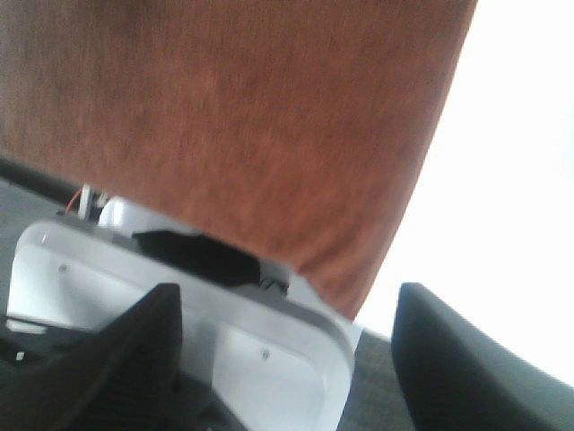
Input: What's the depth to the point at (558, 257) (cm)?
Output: about 25.9 cm
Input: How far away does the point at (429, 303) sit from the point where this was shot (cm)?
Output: about 10.3 cm
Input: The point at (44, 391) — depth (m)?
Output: about 0.069 m
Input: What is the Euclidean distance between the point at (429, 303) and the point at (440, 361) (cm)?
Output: about 1.6 cm
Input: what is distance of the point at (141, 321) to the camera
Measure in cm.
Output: about 9.4 cm
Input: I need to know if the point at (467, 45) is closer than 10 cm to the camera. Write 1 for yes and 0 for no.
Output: 0
